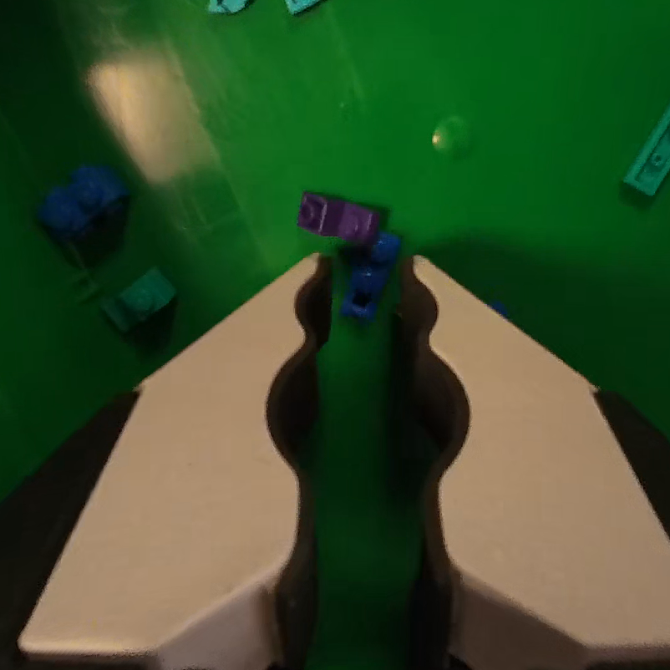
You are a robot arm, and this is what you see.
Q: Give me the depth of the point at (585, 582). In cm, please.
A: Its depth is about 6.8 centimeters.
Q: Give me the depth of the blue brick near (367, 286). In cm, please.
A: Its depth is about 16.2 centimeters.
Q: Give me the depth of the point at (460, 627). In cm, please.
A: Its depth is about 7.2 centimeters.
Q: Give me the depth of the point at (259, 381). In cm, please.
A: Its depth is about 9.8 centimeters.
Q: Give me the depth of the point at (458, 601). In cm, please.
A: Its depth is about 7.0 centimeters.
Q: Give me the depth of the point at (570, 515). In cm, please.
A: Its depth is about 7.6 centimeters.
